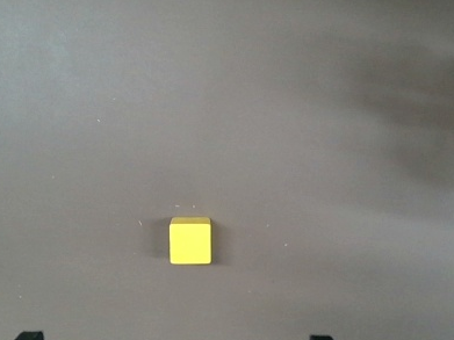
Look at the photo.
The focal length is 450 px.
Q: I'm curious how wide the yellow block seen at 188,232 is. (Unit: centimetres)
A: 4.9
Q: Let me know the depth of the yellow block seen at 188,232. (Unit: centimetres)
A: 54.1
